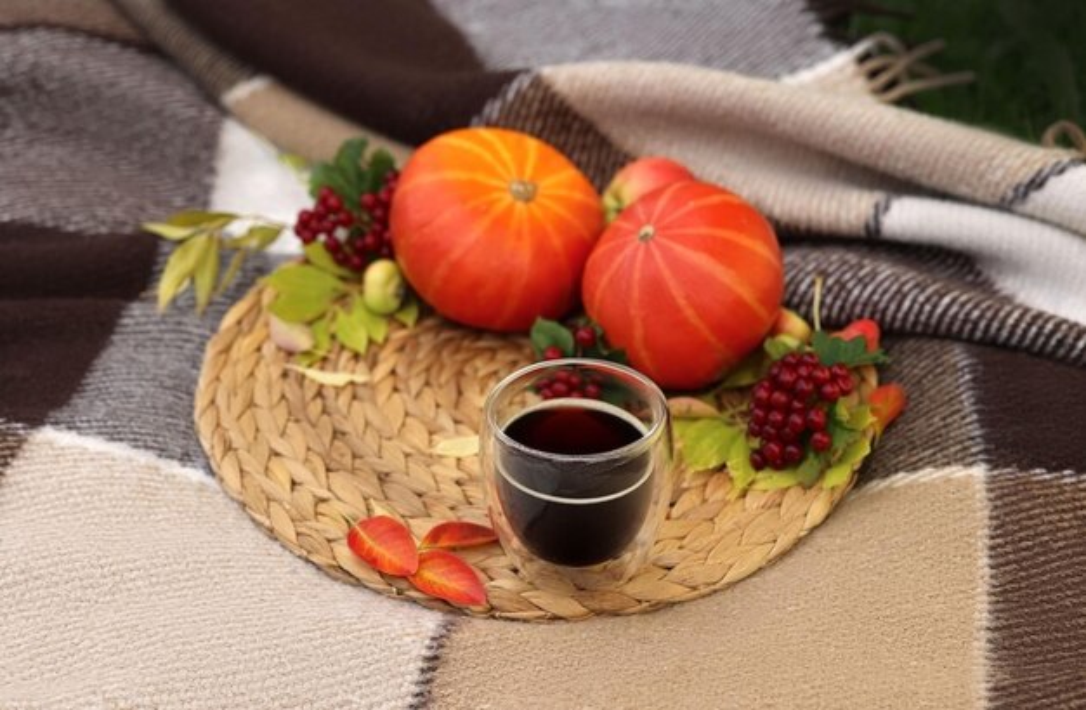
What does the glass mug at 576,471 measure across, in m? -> 0.088
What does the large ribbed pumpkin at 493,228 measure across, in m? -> 0.112
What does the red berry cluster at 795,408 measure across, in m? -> 0.063
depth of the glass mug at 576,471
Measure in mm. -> 878
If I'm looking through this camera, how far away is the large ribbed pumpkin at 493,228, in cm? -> 103.6
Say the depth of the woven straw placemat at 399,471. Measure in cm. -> 100.1
